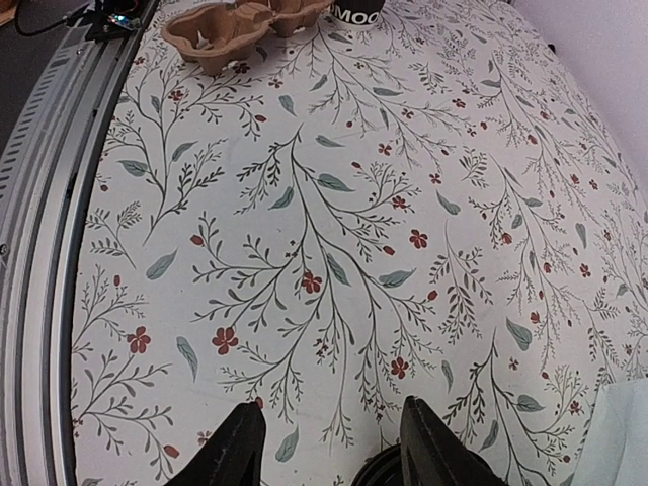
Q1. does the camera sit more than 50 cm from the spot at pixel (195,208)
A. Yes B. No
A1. B

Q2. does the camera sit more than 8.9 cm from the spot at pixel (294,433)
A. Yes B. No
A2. A

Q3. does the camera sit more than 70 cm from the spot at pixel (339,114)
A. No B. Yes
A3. A

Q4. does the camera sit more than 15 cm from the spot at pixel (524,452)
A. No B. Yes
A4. B

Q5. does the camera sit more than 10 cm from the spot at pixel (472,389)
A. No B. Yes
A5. B

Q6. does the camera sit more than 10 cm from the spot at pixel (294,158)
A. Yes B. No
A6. A

